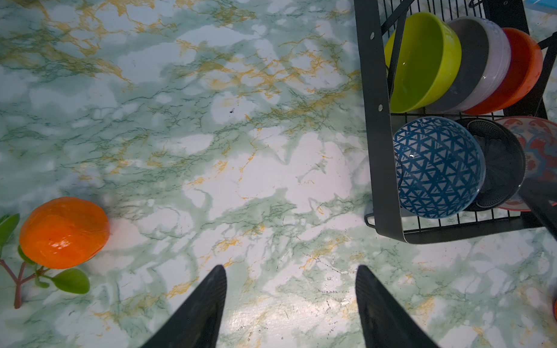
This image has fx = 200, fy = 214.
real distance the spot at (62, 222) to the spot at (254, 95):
9.3in
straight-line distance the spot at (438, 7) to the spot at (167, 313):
24.3in
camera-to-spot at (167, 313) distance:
9.8in
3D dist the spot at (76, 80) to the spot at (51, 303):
9.2in
